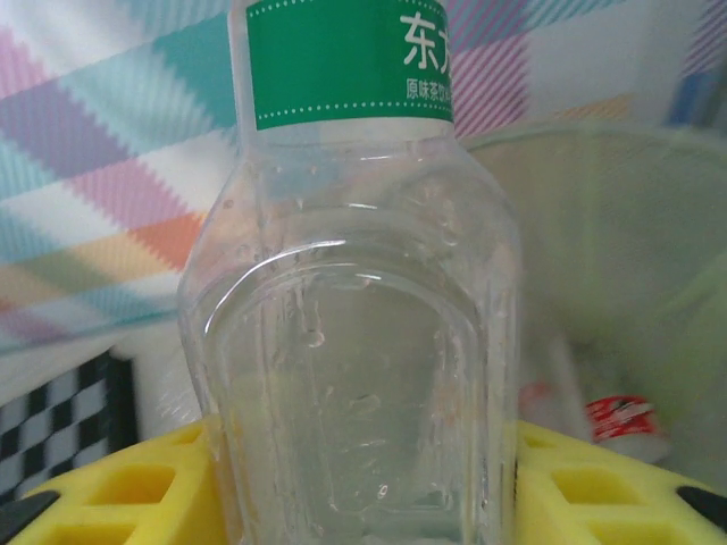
depth to pixel (88,275): 57.2 cm.
pixel (78,25) depth estimate: 30.5 cm.
depth to pixel (634,34): 33.6 cm.
